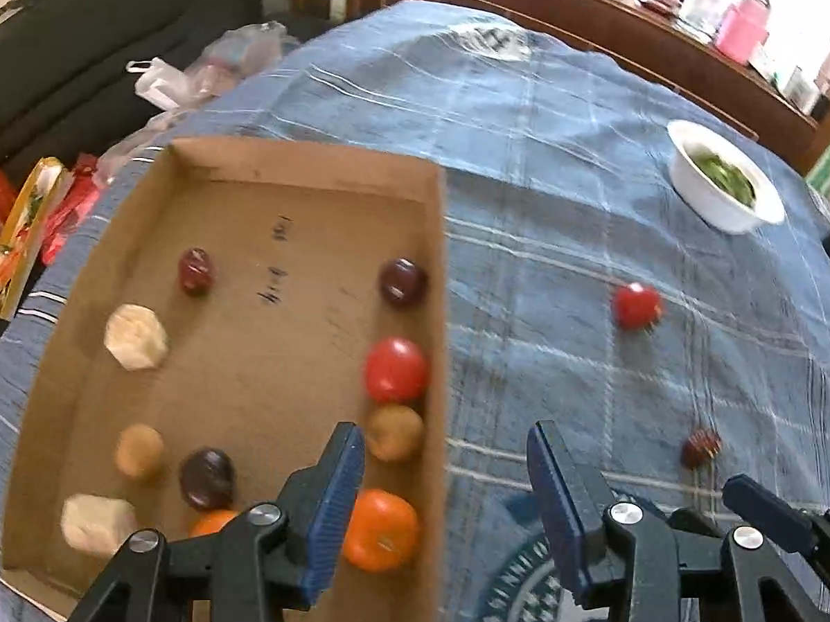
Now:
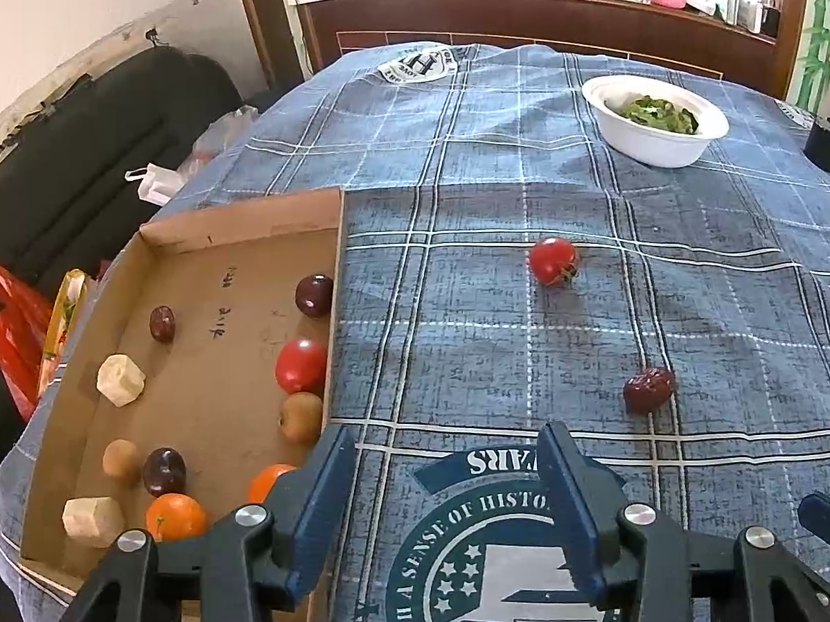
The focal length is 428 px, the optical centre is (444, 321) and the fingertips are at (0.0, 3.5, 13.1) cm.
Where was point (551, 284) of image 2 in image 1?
[631, 328]
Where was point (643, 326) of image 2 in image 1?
[697, 386]
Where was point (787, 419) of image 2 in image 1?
[786, 490]
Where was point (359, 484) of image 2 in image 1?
[448, 510]
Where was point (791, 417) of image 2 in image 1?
[788, 489]
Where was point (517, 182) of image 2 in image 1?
[601, 208]
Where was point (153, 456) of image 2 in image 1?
[194, 457]
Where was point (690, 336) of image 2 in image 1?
[730, 403]
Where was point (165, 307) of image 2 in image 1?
[201, 251]
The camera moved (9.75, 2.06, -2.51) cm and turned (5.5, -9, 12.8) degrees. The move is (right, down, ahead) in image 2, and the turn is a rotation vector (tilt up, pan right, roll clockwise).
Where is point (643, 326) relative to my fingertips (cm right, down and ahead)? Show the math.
Match in image 1: (697, 386)
Lens distortion: too large to triangulate
Depth by eye ≈ 25.0 cm
Right of the camera ≈ 12.6 cm
Down from the camera ≈ 0.3 cm
Offset = (right, down, depth) - fingertips = (12.6, 0.3, 25.0) - (0.0, 3.5, 13.1) = (12.6, -3.2, 11.9) cm
Would the fingertips close on that exact spot? no
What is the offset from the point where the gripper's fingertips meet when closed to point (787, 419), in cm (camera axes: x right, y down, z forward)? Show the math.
Match in image 1: (786, 490)
Lens distortion: too large to triangulate
Depth by eye ≈ 19.4 cm
Right of the camera ≈ 21.0 cm
Down from the camera ≈ 6.0 cm
Offset = (right, down, depth) - fingertips = (21.0, 6.0, 19.4) - (0.0, 3.5, 13.1) = (21.0, 2.5, 6.3) cm
Would the fingertips close on that exact spot? no
